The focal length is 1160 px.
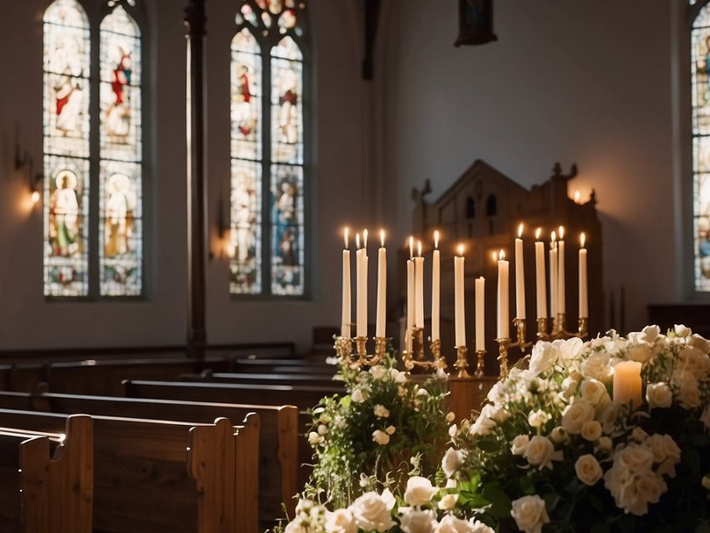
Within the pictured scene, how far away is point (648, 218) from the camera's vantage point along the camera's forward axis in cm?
1142

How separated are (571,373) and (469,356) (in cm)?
684

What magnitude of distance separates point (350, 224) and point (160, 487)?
843cm

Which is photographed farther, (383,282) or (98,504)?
(98,504)

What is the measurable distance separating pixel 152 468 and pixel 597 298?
21.5 feet

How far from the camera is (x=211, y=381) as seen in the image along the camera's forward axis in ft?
24.6

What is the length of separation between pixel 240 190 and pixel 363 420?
891cm

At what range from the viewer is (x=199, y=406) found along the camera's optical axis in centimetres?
564

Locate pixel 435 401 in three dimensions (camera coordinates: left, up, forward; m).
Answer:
(-0.26, -0.43, 3.70)

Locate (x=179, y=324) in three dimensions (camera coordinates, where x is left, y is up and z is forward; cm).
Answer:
(180, -60, 1181)

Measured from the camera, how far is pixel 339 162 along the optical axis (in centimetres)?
1323

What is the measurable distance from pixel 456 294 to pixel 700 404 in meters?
1.66

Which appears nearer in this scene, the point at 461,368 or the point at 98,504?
the point at 461,368

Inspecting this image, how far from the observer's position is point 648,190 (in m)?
11.4

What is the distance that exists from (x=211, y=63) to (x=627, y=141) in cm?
434

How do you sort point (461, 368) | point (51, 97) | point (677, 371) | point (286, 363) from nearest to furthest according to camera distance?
point (677, 371)
point (461, 368)
point (286, 363)
point (51, 97)

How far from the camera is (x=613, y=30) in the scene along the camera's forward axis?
11704 millimetres

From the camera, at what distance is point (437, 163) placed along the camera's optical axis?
1289 cm

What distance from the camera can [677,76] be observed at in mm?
11430

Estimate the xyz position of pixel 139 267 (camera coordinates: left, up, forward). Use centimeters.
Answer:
(221, -1, 1175)

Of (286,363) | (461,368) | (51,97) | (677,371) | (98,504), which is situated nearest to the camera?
(677,371)

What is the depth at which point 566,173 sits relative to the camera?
1181cm

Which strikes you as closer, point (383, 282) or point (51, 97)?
point (383, 282)
